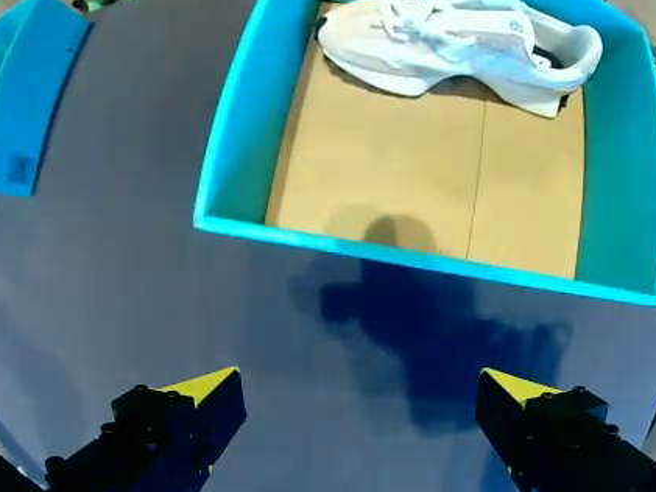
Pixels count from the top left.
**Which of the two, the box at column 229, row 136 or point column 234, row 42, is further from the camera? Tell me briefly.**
Point column 234, row 42, it's more distant.

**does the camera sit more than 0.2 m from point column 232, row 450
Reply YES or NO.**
YES

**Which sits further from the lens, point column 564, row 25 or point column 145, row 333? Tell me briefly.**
Point column 145, row 333, it's more distant.

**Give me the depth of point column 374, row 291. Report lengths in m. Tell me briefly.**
Close to 0.323 m.

